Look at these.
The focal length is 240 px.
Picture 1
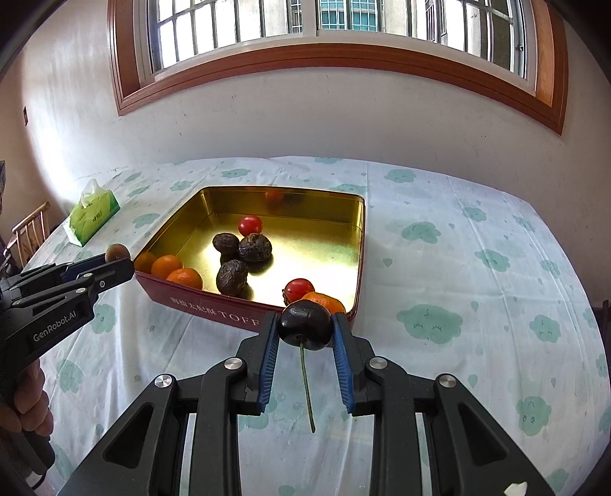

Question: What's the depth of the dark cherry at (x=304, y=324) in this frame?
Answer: 10.7 centimeters.

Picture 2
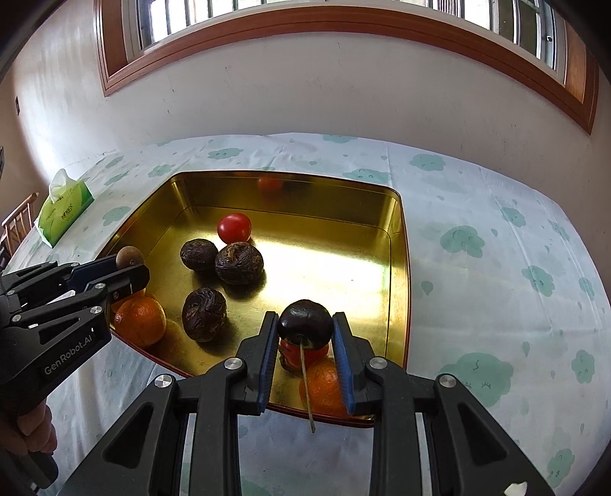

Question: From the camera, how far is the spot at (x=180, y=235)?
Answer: 22.7 centimeters.

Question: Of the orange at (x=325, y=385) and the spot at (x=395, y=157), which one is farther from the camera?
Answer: The spot at (x=395, y=157).

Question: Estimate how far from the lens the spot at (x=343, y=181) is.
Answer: 19.3 centimeters.

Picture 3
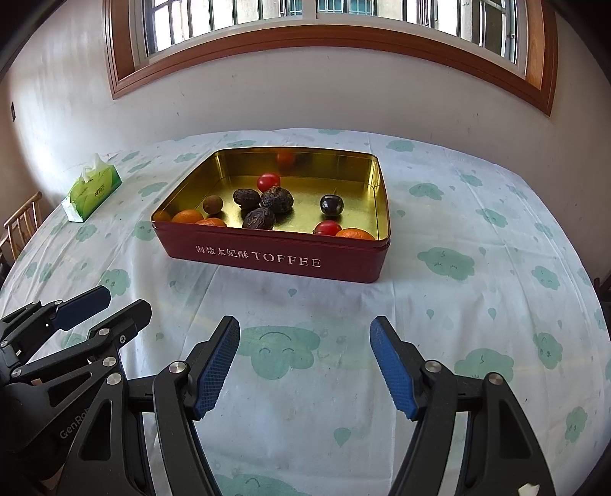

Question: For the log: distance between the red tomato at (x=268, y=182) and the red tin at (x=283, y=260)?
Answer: 13.5 centimeters.

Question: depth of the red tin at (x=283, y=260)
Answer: 20.4 centimeters.

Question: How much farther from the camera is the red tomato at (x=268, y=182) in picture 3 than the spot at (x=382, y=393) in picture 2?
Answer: 22.5 centimeters.

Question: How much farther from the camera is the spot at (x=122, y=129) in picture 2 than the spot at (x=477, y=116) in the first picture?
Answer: 18.7 centimeters.

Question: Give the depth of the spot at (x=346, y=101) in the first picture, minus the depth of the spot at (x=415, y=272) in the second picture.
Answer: 29.9 centimeters.

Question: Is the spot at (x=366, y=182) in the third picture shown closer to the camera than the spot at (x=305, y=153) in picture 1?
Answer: Yes.

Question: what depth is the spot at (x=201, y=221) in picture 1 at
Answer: 33.5 centimeters.

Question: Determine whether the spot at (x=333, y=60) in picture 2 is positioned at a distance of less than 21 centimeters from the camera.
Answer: No.

